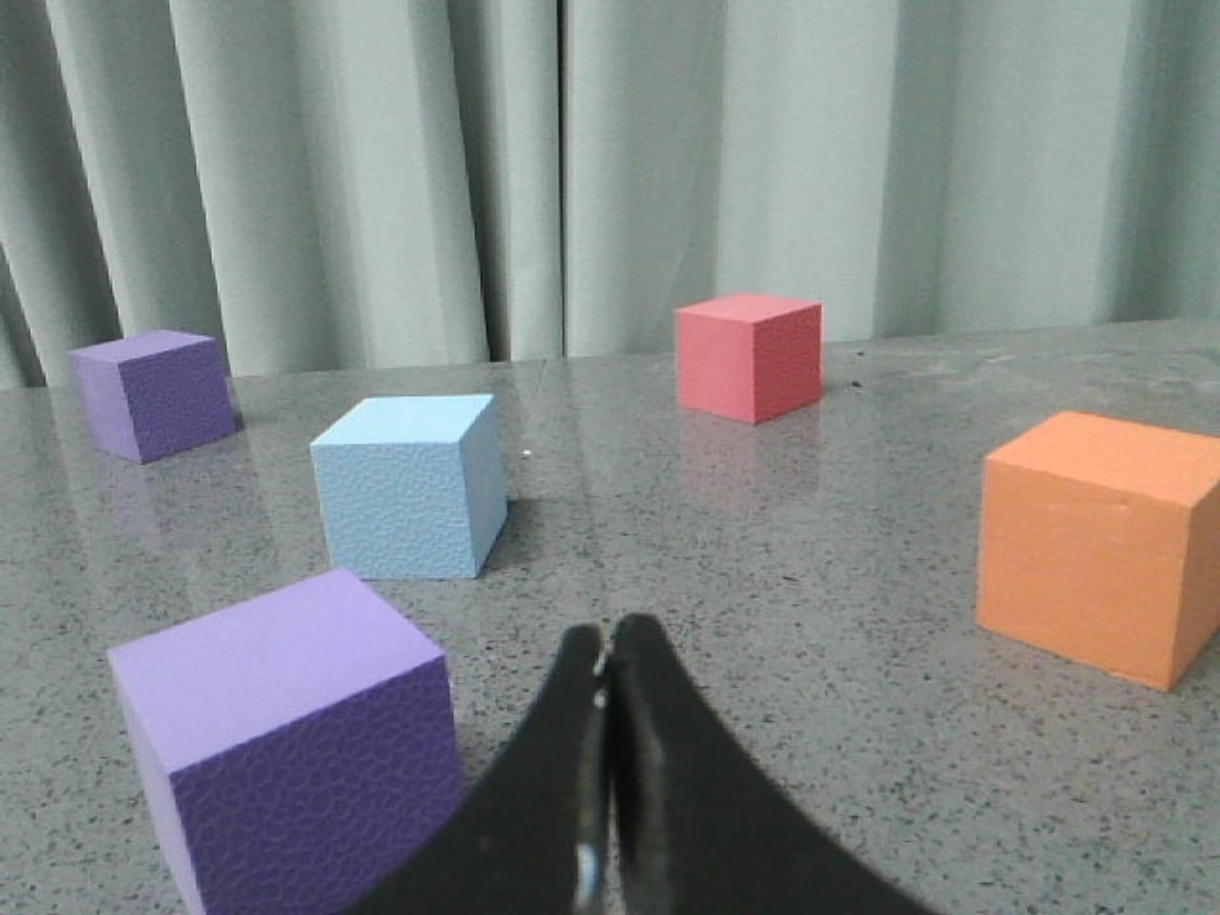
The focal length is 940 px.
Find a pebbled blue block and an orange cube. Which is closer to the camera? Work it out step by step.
Pebbled blue block: pixel (412, 485), depth ≈ 36.9 cm
Orange cube: pixel (1100, 546), depth ≈ 28.2 cm
Compare the depths: 28.2 < 36.9
Closer to the camera: orange cube
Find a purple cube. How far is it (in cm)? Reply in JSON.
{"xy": [296, 755], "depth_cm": 19.8}
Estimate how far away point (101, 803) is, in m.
0.267
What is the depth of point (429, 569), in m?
0.382
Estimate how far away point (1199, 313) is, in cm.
71.6
